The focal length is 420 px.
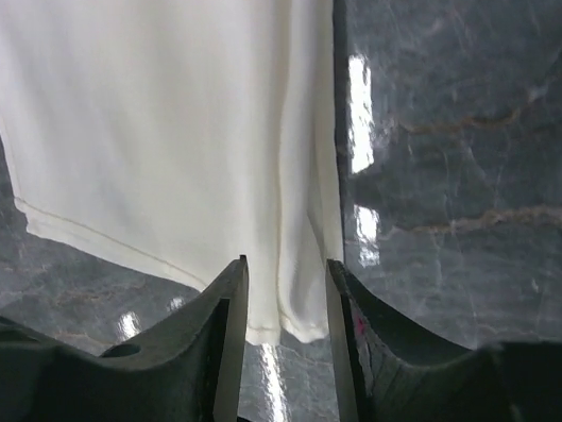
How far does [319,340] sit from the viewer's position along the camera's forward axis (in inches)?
8.31

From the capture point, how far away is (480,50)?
0.428 feet

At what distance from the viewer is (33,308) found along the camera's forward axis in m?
0.38

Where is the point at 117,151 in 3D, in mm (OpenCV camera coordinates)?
(-94, -34, 241)

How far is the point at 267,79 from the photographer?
174 mm

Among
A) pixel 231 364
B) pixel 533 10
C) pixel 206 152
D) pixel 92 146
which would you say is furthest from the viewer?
pixel 92 146

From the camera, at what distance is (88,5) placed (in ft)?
0.70

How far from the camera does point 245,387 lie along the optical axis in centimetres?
25.6

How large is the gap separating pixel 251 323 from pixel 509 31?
0.18m

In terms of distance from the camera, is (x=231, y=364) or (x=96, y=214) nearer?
(x=231, y=364)

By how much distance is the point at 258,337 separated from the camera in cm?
23.0

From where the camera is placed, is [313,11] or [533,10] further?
[313,11]

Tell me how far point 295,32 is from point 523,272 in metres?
0.12

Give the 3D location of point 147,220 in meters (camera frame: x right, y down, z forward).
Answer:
(-0.079, 0.006, 0.248)

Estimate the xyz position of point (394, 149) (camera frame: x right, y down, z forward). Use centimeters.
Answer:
(4.3, -2.3, 15.6)

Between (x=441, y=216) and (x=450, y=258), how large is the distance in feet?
0.06

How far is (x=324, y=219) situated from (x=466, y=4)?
9.7cm

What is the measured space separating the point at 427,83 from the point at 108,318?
0.28 m

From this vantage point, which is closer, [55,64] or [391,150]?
[391,150]

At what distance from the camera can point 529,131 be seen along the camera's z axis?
131 mm

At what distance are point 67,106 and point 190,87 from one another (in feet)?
0.33

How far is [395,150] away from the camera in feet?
0.51

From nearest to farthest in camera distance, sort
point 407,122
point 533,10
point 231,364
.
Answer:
point 231,364 < point 533,10 < point 407,122
